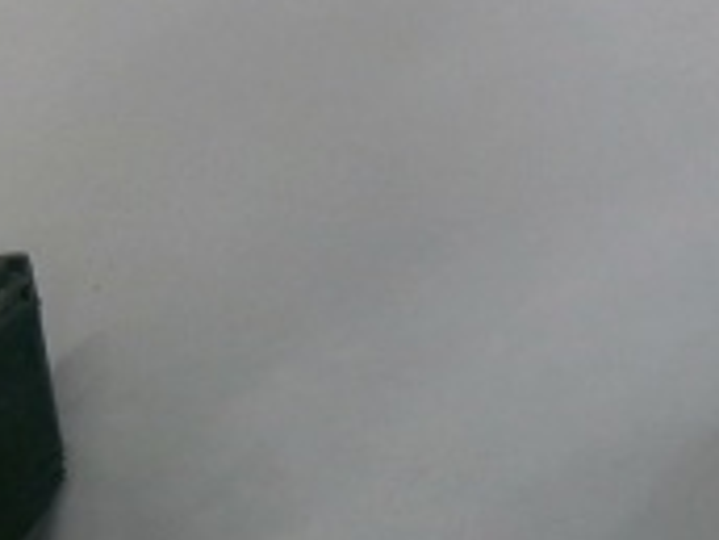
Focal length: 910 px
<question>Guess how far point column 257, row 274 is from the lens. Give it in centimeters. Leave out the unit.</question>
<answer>10.7</answer>
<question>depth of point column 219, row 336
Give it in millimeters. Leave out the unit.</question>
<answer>104</answer>
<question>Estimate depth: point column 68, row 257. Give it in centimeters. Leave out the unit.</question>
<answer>10.9</answer>
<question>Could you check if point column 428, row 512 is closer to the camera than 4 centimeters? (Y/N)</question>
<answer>N</answer>
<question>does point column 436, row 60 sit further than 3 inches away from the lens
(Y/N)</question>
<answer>Y</answer>
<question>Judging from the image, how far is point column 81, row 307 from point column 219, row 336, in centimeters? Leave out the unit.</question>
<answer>1.6</answer>
